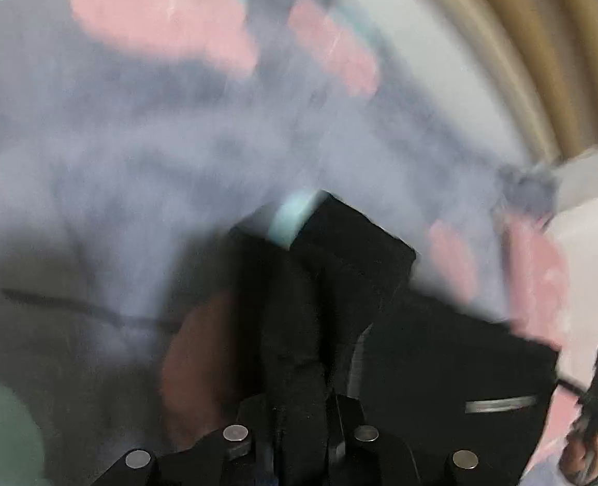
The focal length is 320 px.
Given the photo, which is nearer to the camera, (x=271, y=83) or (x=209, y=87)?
(x=209, y=87)

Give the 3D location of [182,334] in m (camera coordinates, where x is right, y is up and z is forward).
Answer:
(-0.068, -0.052, 0.172)

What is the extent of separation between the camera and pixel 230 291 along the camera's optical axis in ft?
0.664

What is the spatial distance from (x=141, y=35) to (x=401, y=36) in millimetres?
615

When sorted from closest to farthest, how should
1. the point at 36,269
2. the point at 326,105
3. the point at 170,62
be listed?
the point at 36,269, the point at 170,62, the point at 326,105

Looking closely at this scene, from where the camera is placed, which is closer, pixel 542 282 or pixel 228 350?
pixel 228 350

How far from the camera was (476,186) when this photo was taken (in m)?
0.743

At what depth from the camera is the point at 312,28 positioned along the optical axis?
460mm

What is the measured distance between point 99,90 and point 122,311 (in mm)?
163

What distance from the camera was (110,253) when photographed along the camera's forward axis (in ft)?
0.525

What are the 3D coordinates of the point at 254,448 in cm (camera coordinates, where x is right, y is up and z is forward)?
(-1.2, -5.6, 7.4)

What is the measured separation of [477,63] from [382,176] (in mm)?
536

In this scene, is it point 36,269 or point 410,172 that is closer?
point 36,269

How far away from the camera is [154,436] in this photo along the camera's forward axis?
135 mm

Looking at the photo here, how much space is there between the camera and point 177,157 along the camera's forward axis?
0.701ft

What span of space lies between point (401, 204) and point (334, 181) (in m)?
0.143

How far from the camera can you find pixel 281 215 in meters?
0.261

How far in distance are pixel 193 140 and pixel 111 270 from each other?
0.394ft

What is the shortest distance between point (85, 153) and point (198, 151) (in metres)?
0.087

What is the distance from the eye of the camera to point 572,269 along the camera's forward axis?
827 mm

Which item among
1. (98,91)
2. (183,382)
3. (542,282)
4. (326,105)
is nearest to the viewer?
(183,382)

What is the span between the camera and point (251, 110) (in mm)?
291

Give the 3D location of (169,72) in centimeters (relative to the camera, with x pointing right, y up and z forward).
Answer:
(-11.1, 15.2, 23.3)
